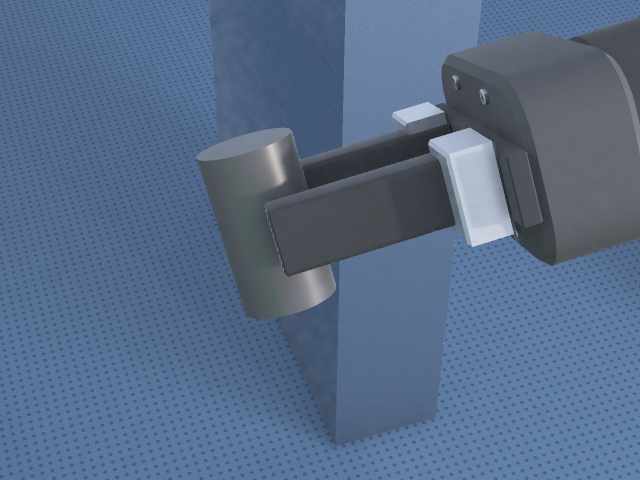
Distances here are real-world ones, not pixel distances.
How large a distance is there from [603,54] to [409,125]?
0.07m

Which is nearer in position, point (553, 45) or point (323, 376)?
point (553, 45)

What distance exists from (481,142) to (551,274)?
1.88m

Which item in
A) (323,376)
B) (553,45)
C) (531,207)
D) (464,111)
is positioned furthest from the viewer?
(323,376)

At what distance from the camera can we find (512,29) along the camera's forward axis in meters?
2.76

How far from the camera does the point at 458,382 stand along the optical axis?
6.540ft

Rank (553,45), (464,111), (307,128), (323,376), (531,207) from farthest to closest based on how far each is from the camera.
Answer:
(323,376) → (307,128) → (464,111) → (553,45) → (531,207)

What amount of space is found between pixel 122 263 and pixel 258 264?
1863mm

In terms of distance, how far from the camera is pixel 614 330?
2.08 m

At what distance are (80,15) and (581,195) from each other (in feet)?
8.48

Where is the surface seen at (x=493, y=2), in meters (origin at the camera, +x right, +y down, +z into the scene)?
(0.407, -0.558, 2.840)

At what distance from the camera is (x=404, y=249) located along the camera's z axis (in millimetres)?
1646

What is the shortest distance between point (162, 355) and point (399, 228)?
5.642 feet

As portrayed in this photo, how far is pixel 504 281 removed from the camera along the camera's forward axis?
2165 millimetres

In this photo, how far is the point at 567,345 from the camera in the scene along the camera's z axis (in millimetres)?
2054

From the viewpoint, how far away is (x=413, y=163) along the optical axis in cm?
35.1

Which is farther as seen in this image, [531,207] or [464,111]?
[464,111]

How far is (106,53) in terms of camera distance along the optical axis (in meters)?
2.68

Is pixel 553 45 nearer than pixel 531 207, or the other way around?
pixel 531 207

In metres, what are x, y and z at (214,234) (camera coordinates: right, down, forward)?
(-0.196, -0.010, 2.252)

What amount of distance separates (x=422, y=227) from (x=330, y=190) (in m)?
0.03

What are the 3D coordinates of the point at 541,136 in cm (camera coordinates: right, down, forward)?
(6.0, -2.8, 32.9)

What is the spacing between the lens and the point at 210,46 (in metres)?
2.70
